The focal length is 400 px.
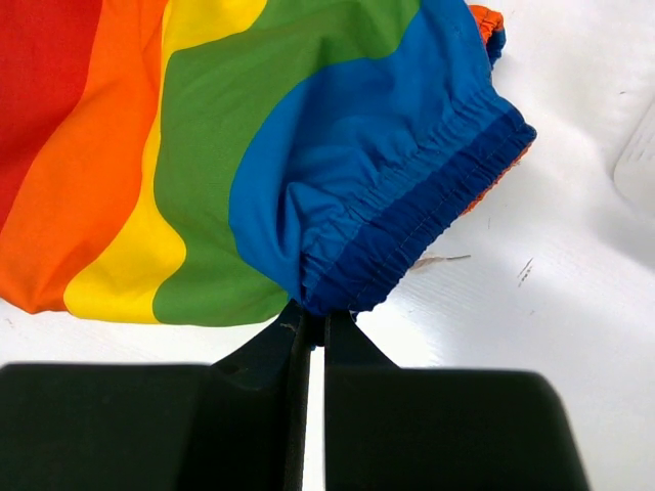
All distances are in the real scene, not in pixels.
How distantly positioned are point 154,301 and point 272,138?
99 millimetres

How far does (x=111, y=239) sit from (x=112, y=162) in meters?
0.048

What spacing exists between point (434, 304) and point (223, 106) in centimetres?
20.3

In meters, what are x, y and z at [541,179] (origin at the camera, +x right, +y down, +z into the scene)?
(0.137, -0.042, 0.266)

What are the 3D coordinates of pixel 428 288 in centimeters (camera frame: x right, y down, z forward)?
(6.5, 3.3, 28.5)

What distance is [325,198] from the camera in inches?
5.12

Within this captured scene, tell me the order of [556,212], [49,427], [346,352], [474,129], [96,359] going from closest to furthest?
[49,427], [346,352], [474,129], [556,212], [96,359]

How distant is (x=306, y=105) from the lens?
14.0 cm

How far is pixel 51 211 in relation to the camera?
228 mm

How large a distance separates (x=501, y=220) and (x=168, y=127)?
21.5 cm

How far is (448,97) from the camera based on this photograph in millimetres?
134

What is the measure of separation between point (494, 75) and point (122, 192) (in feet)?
0.773

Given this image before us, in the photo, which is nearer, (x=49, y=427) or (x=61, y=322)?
(x=49, y=427)

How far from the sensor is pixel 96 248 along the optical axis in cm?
21.8

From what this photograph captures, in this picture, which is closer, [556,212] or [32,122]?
[32,122]

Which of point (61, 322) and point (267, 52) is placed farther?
point (61, 322)

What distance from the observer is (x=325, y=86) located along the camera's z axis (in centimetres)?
14.2

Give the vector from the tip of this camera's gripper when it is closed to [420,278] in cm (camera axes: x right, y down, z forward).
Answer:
(6.5, 0.6, 13.4)

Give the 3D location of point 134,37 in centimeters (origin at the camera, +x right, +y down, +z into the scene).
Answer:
(-12.1, -12.3, 23.7)

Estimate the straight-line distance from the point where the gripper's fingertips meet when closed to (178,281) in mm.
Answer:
72

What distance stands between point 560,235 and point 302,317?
234 mm

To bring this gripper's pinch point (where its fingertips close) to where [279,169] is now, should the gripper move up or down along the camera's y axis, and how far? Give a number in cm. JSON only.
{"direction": "up", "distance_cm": 4.3}

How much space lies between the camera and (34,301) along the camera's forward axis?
0.227m

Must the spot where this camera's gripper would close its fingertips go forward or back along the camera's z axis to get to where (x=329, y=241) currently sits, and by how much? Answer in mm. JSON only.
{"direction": "back", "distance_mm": 25}

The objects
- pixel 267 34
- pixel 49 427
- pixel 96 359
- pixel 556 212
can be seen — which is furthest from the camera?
pixel 96 359

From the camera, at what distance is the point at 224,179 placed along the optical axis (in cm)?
13.9

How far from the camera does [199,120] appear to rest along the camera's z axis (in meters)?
0.149
